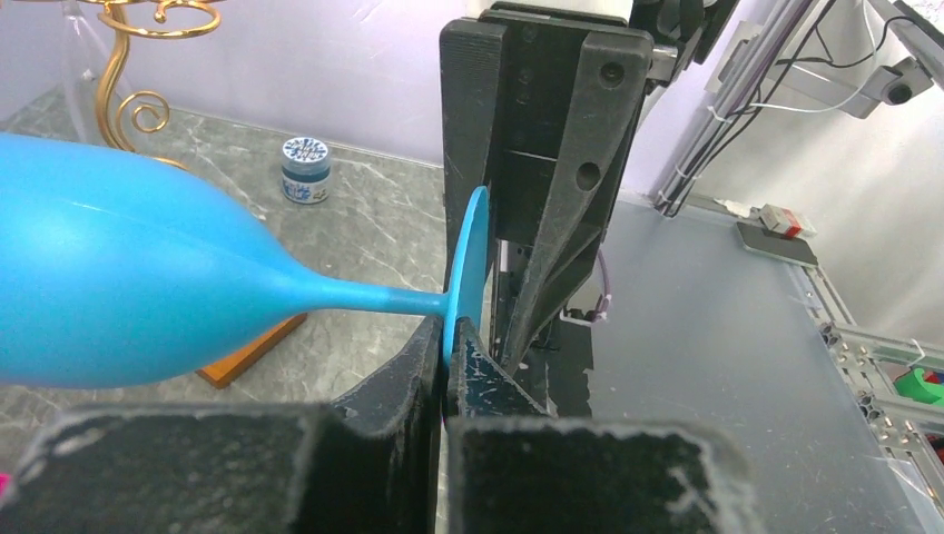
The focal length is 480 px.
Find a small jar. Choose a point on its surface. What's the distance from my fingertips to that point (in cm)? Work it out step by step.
Where the fingertips would meet: pixel (451, 326), depth: about 14.9 cm
Small jar: pixel (306, 152), depth: about 63.9 cm
Forward = object depth - fingertip depth = 63.9 - 14.9 = 49.0 cm
Right of the fingertips: about -21.3 cm
Down from the fingertips: about -17.4 cm
Total distance = sqrt(forward^2 + right^2 + down^2) = sqrt(49.0^2 + (-21.3)^2 + (-17.4)^2) = 56.2 cm
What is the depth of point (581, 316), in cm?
63.5
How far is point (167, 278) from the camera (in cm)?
13.0
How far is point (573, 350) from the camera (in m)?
0.593
